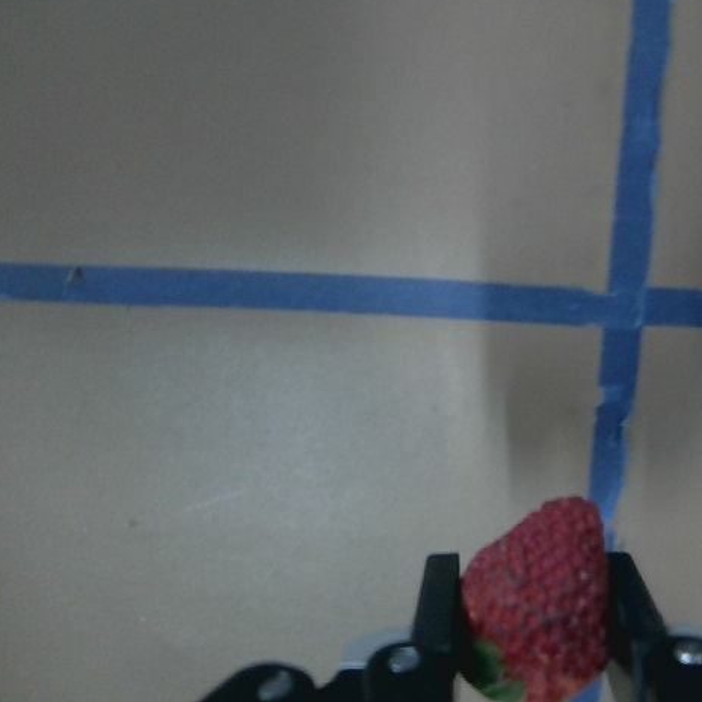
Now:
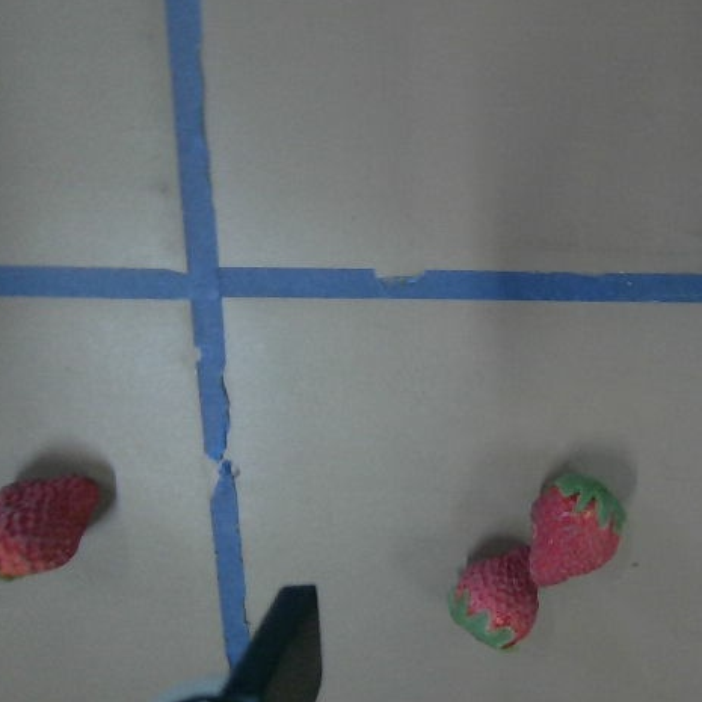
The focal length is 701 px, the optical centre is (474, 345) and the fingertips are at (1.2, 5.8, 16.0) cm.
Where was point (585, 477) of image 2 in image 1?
out of view
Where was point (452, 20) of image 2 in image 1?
out of view
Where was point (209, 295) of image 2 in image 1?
[628, 322]
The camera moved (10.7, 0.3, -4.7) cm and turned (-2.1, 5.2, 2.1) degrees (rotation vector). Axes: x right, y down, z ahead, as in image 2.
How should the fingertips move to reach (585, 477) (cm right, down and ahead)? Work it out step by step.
Same point in image 1: out of view, so can't triangulate
Depth ≈ 23.9 cm
Right of the camera = (x - centre x) × depth / focal length = (585 - 474) × 23.9 / 701 = 3.8 cm
Down from the camera = (y - centre y) × depth / focal length = (477 - 345) × 23.9 / 701 = 4.5 cm
Offset = (right, down, depth) - fingertips = (3.8, 4.5, 23.9) - (1.2, 5.8, 16.0) = (2.6, -1.3, 7.9) cm
If I closed now, would that point be between the fingertips? no
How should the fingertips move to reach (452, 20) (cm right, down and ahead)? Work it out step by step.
Same point in image 1: out of view, so can't triangulate
Depth ≈ 20.3 cm
Right of the camera = (x - centre x) × depth / focal length = (452 - 474) × 20.3 / 701 = -0.6 cm
Down from the camera = (y - centre y) × depth / focal length = (20 - 345) × 20.3 / 701 = -9.4 cm
Offset = (right, down, depth) - fingertips = (-0.6, -9.4, 20.3) - (1.2, 5.8, 16.0) = (-1.8, -15.2, 4.3) cm
If I closed now, would that point be between the fingertips? no
